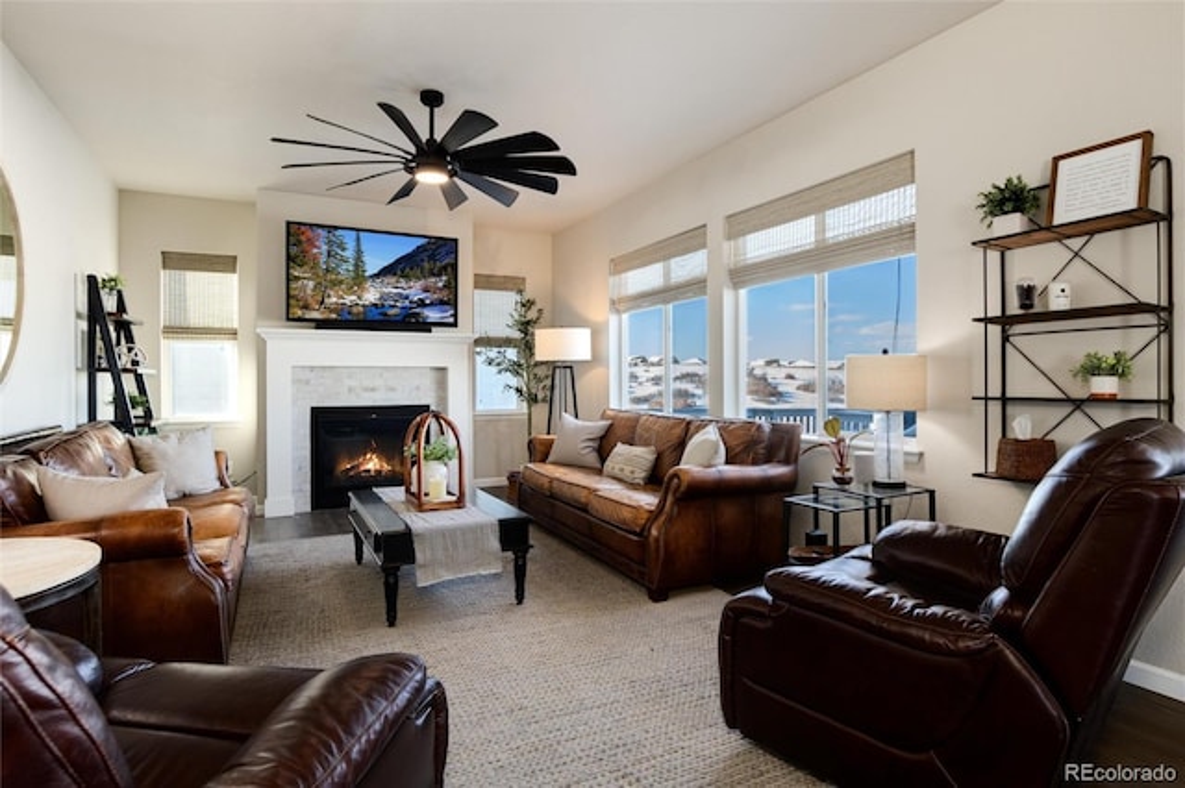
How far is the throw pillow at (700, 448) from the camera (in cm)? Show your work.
Endpoints: (681, 456), (725, 455)
True size ~ 26.5 cm
Size in pixels = sqrt((725 - 681)**2 + (456 - 455)**2) = 44 px
Focal length ~ 650 px
Depth = focal length * true size / size in pixels = 650 * 26.5 / 44 = 391.5 cm
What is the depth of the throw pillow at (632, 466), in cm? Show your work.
Endpoints: (606, 458), (653, 470)
True size ~ 33.5 cm
Size in pixels = sqrt((653 - 606)**2 + (470 - 458)**2) = 49 px
Depth = focal length * true size / size in pixels = 650 * 33.5 / 49 = 444.4 cm
